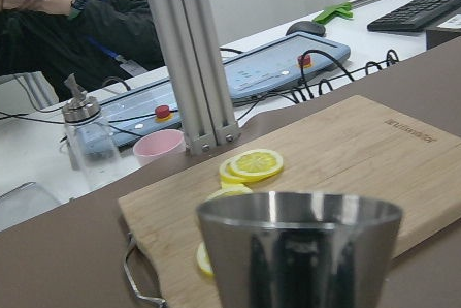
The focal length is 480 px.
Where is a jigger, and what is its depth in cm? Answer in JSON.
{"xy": [299, 260], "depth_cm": 15.5}
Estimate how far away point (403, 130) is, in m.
0.53
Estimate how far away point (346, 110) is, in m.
0.60
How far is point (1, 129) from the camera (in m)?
1.13
